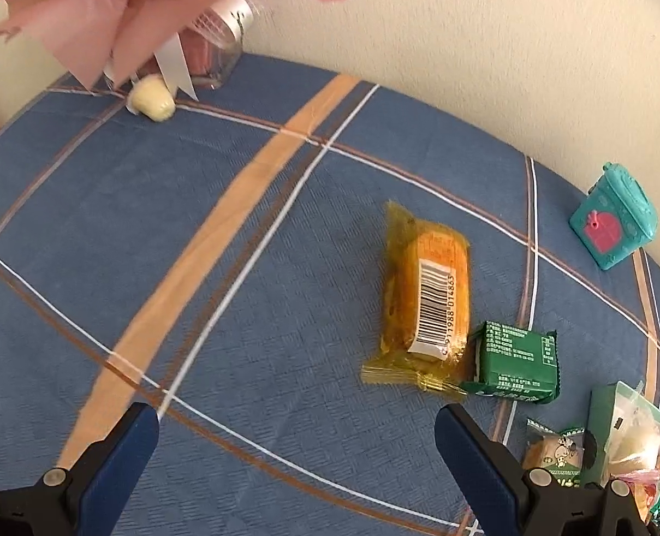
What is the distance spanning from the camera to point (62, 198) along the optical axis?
214 mm

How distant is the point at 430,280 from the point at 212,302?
0.126m

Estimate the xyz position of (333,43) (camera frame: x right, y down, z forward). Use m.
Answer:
(0.012, -0.287, 0.359)

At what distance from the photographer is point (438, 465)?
164mm

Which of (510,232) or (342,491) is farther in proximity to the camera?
(510,232)

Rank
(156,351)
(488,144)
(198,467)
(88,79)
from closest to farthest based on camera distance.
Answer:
(198,467) < (156,351) < (88,79) < (488,144)

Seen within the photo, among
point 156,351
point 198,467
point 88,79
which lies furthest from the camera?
point 88,79

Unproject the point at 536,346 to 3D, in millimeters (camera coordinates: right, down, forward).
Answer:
(138, 46, 187)

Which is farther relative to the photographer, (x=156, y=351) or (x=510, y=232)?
(x=510, y=232)

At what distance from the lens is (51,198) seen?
213 mm

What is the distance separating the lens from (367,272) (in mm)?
217

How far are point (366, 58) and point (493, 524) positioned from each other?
447 mm

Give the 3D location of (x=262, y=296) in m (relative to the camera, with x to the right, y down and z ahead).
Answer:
(-0.040, 0.017, 0.198)

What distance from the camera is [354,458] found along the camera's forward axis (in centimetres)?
16.0

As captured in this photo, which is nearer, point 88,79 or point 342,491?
point 342,491

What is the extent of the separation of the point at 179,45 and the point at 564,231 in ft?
1.318

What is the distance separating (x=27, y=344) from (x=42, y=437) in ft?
0.215

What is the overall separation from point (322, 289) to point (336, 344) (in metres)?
0.036

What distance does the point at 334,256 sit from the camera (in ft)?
0.719

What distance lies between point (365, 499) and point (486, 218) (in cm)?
23.0

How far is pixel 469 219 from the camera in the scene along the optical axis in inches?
10.13

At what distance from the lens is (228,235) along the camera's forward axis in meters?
0.215

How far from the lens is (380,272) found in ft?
0.717
